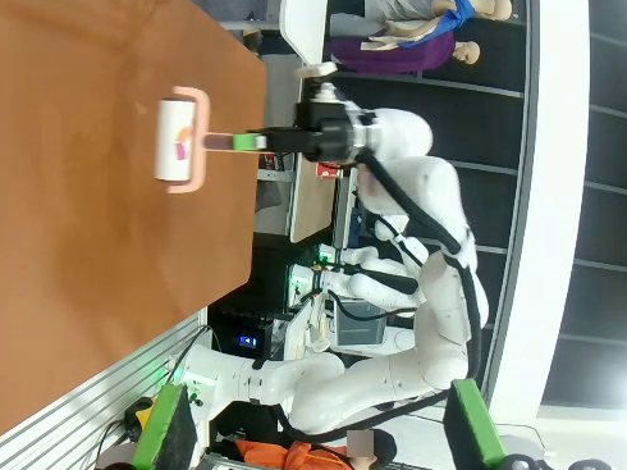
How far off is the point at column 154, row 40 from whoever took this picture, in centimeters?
64 centimeters

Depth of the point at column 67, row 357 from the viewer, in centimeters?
52 centimeters

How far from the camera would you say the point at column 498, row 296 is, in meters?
3.30 meters

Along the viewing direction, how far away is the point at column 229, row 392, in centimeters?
101 centimeters

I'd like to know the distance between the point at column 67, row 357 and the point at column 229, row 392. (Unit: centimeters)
55 centimeters

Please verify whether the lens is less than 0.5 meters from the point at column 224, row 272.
No

